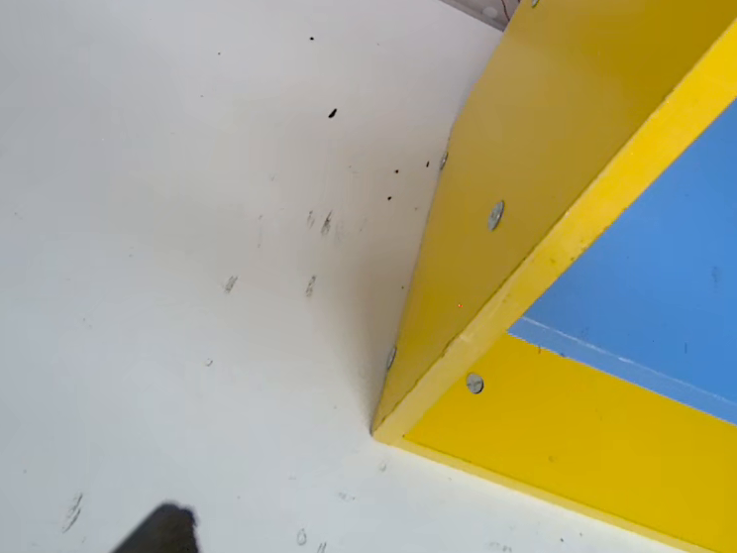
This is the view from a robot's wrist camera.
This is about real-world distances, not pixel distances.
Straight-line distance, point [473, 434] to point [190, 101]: 23.4 cm.
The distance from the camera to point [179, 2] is 42.5 cm.
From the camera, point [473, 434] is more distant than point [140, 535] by 24.6 cm.
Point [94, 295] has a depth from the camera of 33.9 cm.
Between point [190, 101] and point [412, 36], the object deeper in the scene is point [412, 36].
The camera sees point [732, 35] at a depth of 11.6 cm.
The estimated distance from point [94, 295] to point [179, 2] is 18.9 cm.
